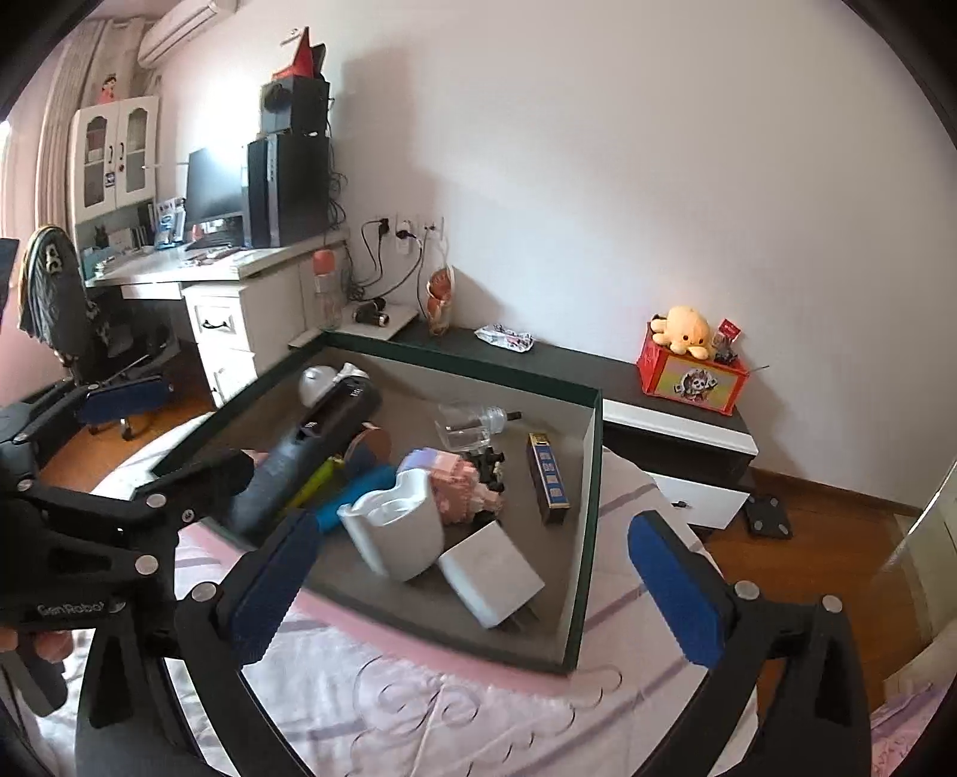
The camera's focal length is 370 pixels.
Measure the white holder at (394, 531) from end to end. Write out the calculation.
Actual size ≈ 5.3 cm
Edge pixels: (379, 490), (428, 568)
Apparent size = √((428 - 379)² + (568 - 490)²) = 92 px
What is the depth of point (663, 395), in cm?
100.8
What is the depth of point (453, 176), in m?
1.013
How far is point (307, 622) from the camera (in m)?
0.174
